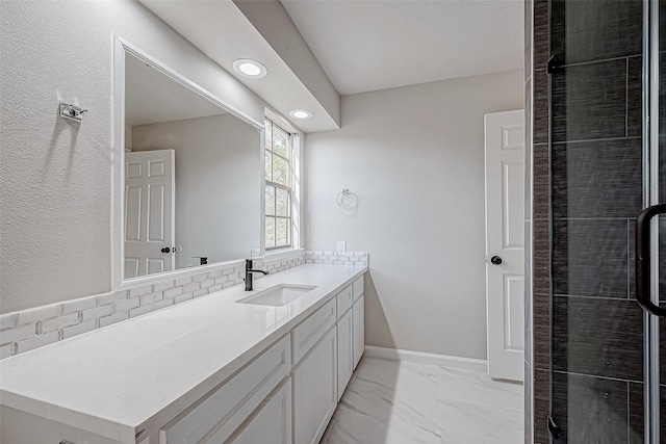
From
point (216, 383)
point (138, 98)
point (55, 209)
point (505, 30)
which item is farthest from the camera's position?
point (505, 30)

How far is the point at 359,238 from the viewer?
2.95m

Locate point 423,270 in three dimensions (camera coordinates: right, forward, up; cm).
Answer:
(82, 276, -45)

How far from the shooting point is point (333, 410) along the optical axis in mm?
1896

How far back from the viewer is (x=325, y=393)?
5.69 feet

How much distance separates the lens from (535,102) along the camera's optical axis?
1.14 metres

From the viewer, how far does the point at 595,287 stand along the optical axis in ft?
3.56

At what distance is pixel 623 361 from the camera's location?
1.04 meters

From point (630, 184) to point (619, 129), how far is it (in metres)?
0.19

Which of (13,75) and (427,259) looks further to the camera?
(427,259)

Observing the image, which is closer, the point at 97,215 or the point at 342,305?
the point at 97,215

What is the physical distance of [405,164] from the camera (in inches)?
111

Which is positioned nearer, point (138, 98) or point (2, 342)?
point (2, 342)

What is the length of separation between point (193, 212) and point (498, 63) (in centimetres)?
259

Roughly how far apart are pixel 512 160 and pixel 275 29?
1.98 m

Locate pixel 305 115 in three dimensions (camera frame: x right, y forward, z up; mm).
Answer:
(-244, 2672, 938)

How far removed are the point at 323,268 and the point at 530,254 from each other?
1792mm

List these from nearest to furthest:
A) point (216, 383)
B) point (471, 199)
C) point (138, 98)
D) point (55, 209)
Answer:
1. point (216, 383)
2. point (55, 209)
3. point (138, 98)
4. point (471, 199)

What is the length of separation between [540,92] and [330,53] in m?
1.63

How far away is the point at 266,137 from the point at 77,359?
2066 millimetres

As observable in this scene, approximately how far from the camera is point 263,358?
1084 mm

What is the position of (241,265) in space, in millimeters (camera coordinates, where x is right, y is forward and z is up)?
(-622, 2064, -298)

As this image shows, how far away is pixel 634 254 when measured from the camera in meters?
1.04
